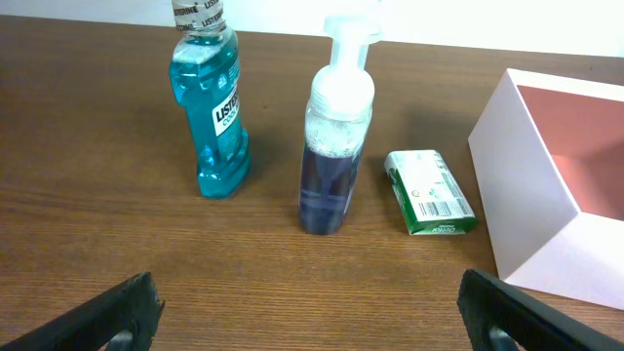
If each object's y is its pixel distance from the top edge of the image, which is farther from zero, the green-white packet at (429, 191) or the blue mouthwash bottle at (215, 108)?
the green-white packet
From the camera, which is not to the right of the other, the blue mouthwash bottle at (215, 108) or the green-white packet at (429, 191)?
the blue mouthwash bottle
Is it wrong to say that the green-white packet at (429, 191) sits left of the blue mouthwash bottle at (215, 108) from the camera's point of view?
yes
